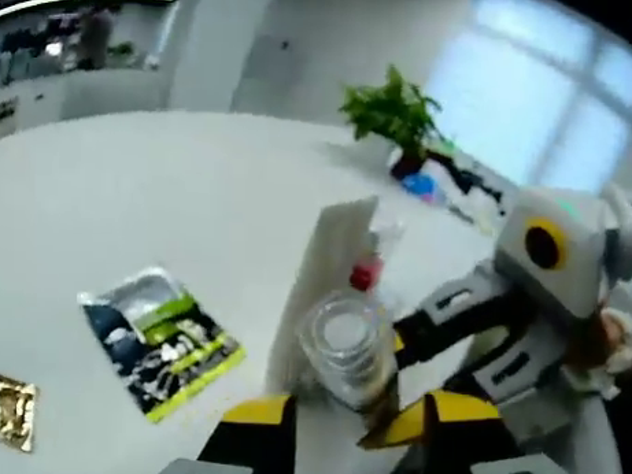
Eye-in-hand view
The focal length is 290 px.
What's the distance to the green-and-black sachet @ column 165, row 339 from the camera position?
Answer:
About 23.5 cm
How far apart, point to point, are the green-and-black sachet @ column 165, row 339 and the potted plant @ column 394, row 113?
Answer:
About 95.6 cm
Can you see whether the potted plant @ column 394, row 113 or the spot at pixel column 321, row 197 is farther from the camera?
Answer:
The potted plant @ column 394, row 113
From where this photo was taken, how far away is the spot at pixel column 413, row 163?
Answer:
About 100.0 cm
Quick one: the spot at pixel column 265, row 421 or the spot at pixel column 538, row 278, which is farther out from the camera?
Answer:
The spot at pixel column 538, row 278
